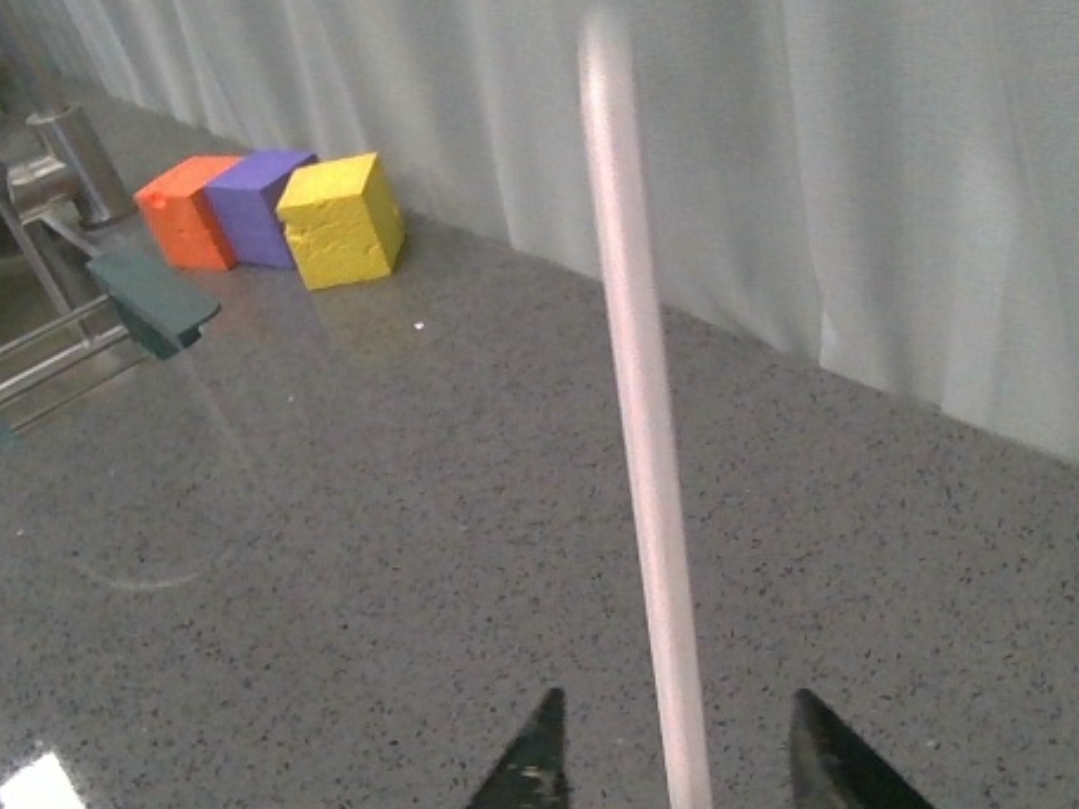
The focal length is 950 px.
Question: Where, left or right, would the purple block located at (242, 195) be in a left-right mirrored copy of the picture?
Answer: right

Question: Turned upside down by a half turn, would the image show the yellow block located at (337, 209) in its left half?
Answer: no

